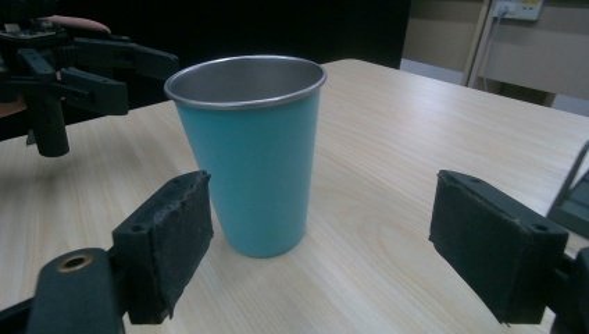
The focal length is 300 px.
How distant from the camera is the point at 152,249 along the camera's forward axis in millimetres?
64

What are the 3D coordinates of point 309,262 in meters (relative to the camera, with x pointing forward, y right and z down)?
(0.199, 0.010, 0.063)

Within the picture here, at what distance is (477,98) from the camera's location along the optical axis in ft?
1.40

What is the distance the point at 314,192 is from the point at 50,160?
286 millimetres

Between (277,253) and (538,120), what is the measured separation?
1.194 feet

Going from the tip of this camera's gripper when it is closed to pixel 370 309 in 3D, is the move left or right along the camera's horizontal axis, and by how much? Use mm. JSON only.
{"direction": "right", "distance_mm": 34}

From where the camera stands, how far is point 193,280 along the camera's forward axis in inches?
7.46

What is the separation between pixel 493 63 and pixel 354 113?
4.438ft

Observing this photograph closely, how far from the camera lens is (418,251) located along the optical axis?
20.2cm

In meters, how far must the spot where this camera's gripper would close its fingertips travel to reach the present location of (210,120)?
0.06

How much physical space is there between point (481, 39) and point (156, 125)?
1.51 meters

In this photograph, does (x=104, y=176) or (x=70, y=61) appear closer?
(x=70, y=61)

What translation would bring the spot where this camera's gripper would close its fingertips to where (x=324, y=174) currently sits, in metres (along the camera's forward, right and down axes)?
(0.169, 0.019, 0.001)

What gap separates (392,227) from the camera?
0.728 ft

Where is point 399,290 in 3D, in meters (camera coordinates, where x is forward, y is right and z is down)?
(0.179, 0.063, 0.073)

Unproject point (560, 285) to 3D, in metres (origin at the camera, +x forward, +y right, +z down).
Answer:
(0.056, 0.049, 0.022)

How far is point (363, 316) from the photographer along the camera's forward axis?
16.6 centimetres

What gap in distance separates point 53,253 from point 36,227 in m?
0.04

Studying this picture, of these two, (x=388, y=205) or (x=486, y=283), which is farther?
(x=388, y=205)

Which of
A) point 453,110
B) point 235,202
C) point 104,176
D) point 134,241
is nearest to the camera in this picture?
point 134,241

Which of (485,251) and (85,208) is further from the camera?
(85,208)

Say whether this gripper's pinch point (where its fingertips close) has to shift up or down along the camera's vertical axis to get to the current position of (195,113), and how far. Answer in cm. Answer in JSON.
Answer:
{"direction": "up", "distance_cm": 3.2}

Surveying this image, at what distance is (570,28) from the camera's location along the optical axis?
1.13 m

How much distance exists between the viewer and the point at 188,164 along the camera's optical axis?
0.30 metres

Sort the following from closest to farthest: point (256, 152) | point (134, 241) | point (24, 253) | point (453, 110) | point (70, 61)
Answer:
point (134, 241) < point (256, 152) < point (24, 253) < point (70, 61) < point (453, 110)

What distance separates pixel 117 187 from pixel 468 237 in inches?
11.42

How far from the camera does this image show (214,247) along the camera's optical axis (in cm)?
21.2
